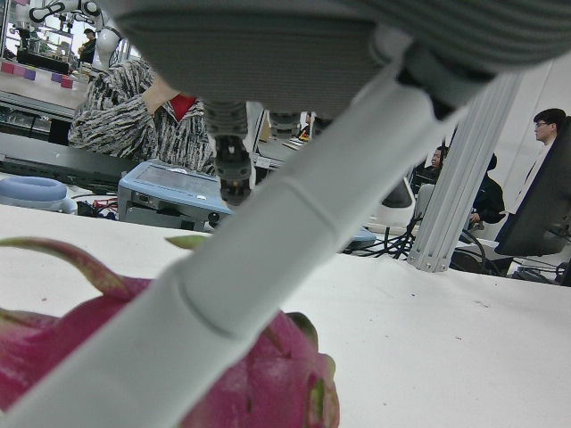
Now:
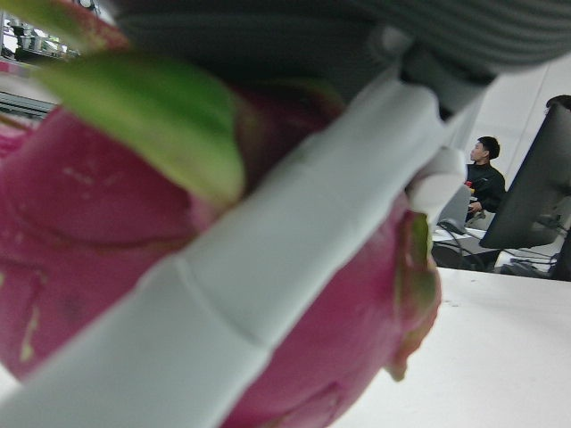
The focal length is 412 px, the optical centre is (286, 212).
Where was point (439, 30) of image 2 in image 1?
on the gripper
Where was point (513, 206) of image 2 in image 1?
[527, 214]
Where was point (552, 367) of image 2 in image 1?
out of view
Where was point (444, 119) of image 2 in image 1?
on the gripper
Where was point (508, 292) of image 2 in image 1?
[530, 296]
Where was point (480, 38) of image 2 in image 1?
on the gripper
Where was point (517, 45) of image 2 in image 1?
on the gripper
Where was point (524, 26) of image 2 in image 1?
on the gripper
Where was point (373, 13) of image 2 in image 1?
on the gripper
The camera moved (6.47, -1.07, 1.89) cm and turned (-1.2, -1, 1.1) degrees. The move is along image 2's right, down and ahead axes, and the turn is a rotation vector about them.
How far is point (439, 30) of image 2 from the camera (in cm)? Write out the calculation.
Same point in image 1: it moves with the camera, so can't triangulate
Depth ≈ 6.5 cm
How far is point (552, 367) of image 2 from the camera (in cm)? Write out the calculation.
Same point in image 1: out of view, so can't triangulate
Depth ≈ 45.0 cm
